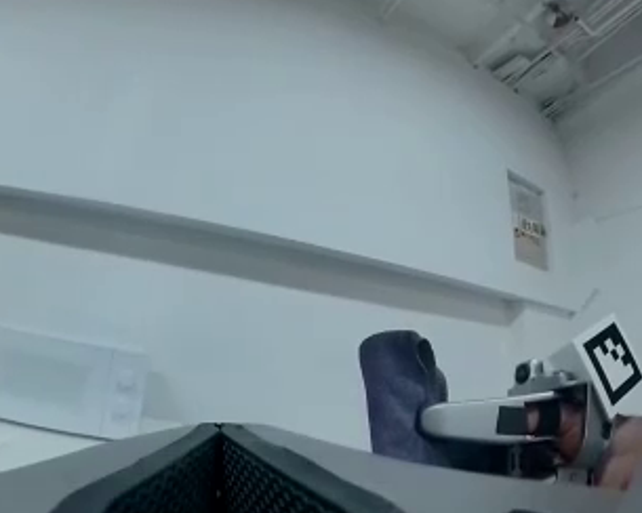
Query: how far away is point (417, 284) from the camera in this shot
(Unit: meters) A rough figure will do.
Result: 1.70 meters or so.
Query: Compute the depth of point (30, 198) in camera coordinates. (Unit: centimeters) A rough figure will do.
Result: Close to 89 centimeters.
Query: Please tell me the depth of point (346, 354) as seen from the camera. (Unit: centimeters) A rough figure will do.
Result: It's roughly 143 centimeters from the lens.
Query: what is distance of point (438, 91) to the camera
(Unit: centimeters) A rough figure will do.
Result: Somewhere near 190 centimeters.
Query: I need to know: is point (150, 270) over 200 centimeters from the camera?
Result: No
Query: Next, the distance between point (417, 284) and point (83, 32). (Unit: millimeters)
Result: It comes to 2029 millimeters.
